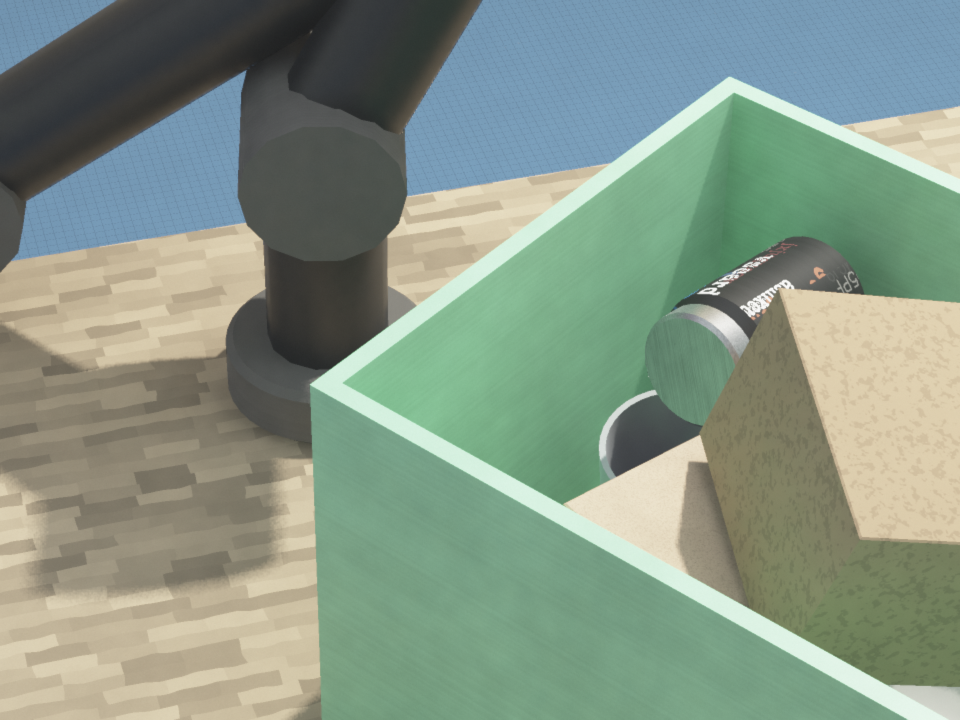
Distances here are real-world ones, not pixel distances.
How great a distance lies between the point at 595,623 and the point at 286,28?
390 mm

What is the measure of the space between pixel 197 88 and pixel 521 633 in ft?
1.270

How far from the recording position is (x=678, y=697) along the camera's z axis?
43.66 inches

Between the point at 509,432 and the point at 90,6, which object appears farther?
the point at 90,6

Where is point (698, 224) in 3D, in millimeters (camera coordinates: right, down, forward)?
(106, -66, 1366)

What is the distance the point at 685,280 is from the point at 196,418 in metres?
0.281

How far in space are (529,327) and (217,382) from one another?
0.286m

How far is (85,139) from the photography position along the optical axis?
1437 millimetres

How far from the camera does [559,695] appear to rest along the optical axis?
3.811 feet

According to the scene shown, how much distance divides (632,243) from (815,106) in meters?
1.552

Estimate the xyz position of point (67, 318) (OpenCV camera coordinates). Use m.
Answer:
(-0.228, -0.023, 1.549)

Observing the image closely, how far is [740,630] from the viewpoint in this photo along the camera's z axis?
3.486ft

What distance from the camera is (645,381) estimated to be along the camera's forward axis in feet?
4.567

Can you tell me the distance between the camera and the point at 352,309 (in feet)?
4.731

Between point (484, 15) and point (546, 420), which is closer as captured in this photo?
point (546, 420)

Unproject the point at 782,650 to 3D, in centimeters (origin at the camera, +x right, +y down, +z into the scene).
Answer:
(11.3, 10.9, 105.2)

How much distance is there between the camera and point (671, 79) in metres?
2.870

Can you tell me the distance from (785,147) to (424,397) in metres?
0.232

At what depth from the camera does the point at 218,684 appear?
133.6 cm

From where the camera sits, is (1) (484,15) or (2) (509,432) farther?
(1) (484,15)

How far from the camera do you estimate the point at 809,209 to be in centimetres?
134.3
